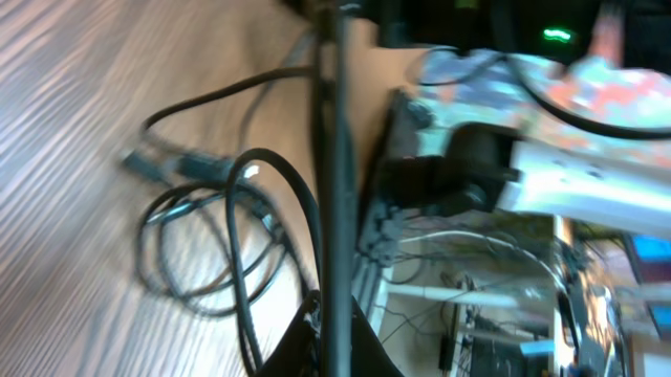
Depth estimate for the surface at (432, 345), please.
About 209.9 cm.

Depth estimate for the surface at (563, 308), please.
About 109.7 cm.

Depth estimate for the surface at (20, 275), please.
About 19.9 cm.

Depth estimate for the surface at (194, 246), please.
About 27.4 cm.

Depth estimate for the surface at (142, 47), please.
About 25.7 cm.

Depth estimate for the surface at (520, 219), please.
About 125.4 cm.

